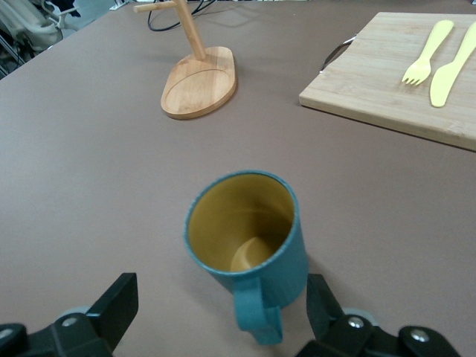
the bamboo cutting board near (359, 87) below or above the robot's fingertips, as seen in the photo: above
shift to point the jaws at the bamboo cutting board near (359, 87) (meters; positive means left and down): (-0.16, -0.17)
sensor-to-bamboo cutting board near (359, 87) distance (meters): 0.37
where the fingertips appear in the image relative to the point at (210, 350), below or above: above
